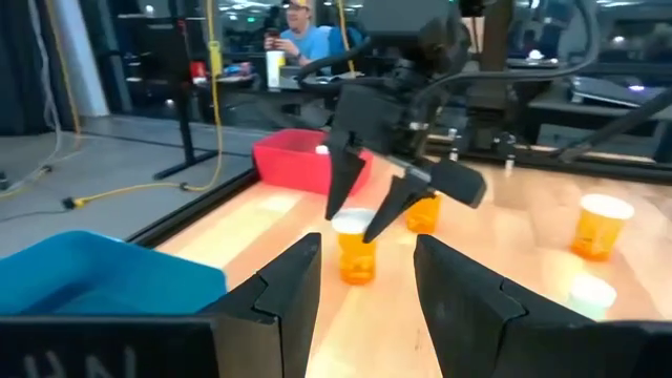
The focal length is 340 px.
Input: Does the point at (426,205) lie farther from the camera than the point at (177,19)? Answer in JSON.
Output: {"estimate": false}
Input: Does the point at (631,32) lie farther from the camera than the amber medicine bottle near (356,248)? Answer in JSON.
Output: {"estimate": true}
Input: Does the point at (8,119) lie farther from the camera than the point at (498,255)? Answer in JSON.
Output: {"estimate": true}
